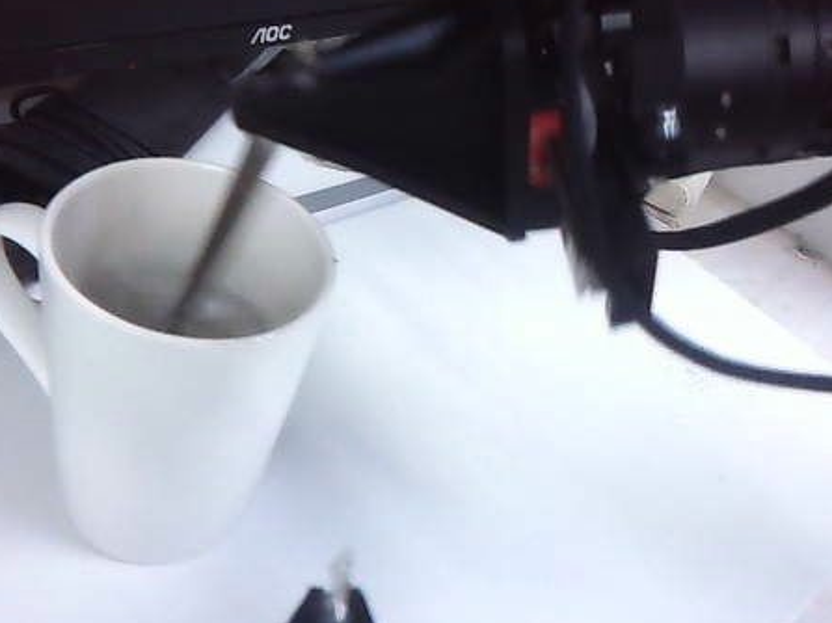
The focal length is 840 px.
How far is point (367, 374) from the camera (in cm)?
39.7
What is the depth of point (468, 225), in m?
0.51
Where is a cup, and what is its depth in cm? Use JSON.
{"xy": [166, 371], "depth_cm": 22.5}
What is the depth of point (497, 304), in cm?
46.4
